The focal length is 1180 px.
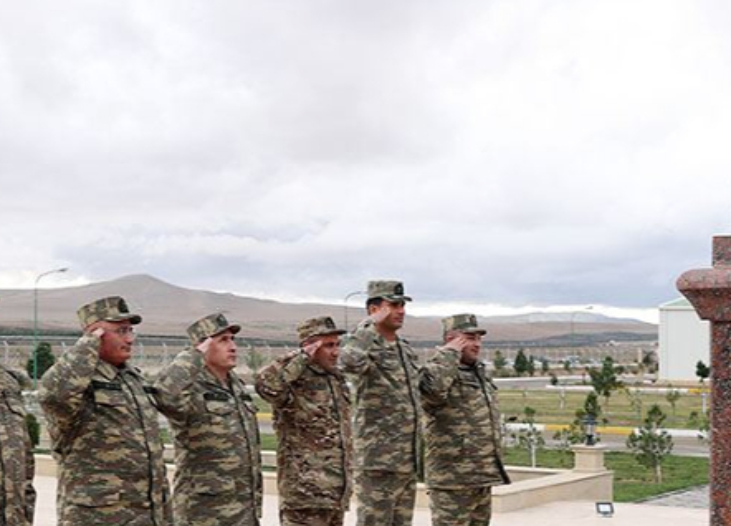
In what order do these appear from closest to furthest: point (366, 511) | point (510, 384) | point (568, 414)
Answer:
point (366, 511) → point (568, 414) → point (510, 384)

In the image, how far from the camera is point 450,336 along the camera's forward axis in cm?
705

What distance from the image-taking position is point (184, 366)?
213 inches

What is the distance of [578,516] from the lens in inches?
440

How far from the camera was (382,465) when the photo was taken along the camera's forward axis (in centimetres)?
628

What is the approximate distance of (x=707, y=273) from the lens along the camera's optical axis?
4160 millimetres

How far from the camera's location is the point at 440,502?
676cm

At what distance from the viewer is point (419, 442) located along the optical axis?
6491 millimetres

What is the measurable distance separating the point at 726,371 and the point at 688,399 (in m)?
33.6

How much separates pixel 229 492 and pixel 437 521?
71.4 inches

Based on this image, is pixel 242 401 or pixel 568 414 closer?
pixel 242 401

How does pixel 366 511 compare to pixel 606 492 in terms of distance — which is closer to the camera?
pixel 366 511

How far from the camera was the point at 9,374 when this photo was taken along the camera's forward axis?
4.56 m

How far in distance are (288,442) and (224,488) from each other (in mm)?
553

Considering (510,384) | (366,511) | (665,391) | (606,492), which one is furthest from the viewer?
(510,384)

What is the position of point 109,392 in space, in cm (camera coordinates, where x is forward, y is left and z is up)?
(493, 106, -54)

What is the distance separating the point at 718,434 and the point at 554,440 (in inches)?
679

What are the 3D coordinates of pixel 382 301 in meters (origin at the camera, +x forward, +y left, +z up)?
(6.48, -0.10, -0.21)

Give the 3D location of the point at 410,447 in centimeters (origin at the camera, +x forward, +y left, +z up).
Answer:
(636, -25, -100)

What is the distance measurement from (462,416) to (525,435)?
1099 cm

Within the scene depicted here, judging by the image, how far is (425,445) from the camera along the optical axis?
6841 mm

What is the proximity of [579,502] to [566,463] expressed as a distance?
403 centimetres

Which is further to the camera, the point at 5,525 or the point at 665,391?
the point at 665,391
